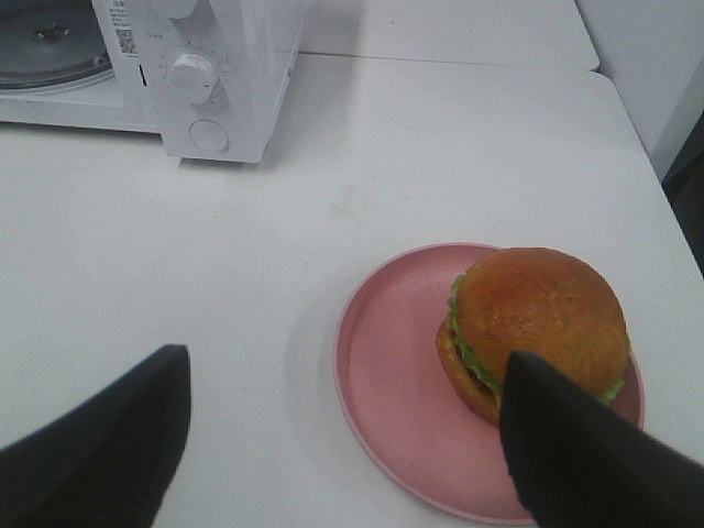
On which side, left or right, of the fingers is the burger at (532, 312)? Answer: right
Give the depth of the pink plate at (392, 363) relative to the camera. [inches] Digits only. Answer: 15.1
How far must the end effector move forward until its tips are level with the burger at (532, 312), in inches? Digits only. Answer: 6.5
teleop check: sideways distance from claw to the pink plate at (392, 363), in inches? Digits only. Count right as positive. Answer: 1.3
